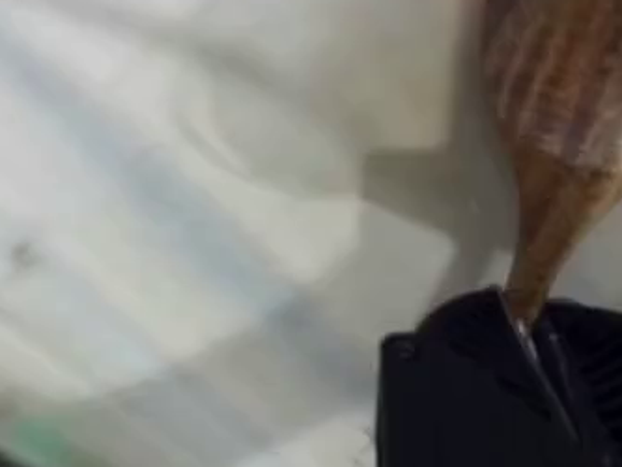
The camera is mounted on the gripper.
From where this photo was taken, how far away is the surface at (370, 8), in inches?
7.1 in

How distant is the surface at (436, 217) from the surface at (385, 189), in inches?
0.8 in

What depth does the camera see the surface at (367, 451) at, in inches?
10.8 in

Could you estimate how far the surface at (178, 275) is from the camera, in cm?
23.1 cm

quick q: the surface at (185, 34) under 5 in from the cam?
nope

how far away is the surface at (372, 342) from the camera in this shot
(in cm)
24.4 cm

